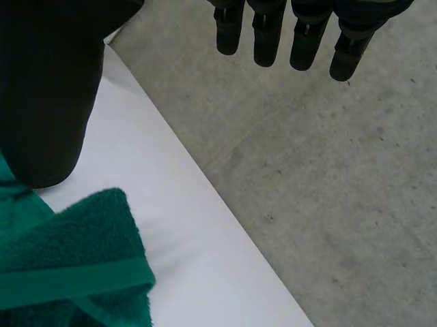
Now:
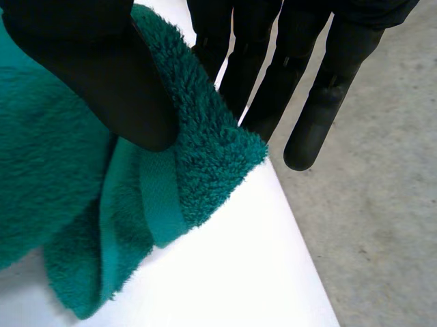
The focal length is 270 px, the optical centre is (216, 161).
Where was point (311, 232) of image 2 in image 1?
[288, 274]
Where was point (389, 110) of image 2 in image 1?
[321, 154]
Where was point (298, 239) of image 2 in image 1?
[278, 285]
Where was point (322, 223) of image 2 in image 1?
[294, 263]
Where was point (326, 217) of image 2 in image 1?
[296, 257]
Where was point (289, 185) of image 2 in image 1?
[257, 236]
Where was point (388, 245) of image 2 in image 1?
[353, 270]
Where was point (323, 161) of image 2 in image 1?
[281, 208]
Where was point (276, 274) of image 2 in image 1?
out of view
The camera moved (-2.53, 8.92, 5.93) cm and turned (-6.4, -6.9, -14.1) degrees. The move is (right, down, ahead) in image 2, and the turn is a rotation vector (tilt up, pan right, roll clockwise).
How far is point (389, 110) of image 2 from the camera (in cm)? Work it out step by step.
In image 1: (321, 154)
Lens distortion: small
With the camera's turn undone = (321, 154) rotated by (6.4, 6.9, 14.1) degrees = (363, 154)
Disparity in y = 154 - 110 = 44 px
Pixels from centre = 154 - 161 = -7 px
Depth = (focal length × move down - pixels from centre × move ahead) / disparity = (270 × 8.92 - (-7) × 5.93) / 44 = (2408.4 - (-41.51)) / 44 = 2449.91 / 44 = 55.7 cm
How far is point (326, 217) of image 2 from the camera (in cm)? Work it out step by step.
In image 1: (296, 257)
Lens distortion: small
With the camera's turn undone = (296, 257) rotated by (6.4, 6.9, 14.1) degrees = (306, 248)
Disparity in y = 248 - 217 = 31 px
Pixels from centre = 248 - 161 = 87 px
Depth = (focal length × move down - pixels from centre × move ahead) / disparity = (270 × 8.92 - 87 × 5.93) / 31 = (2408.4 - 515.91) / 31 = 1892.49 / 31 = 61.0 cm
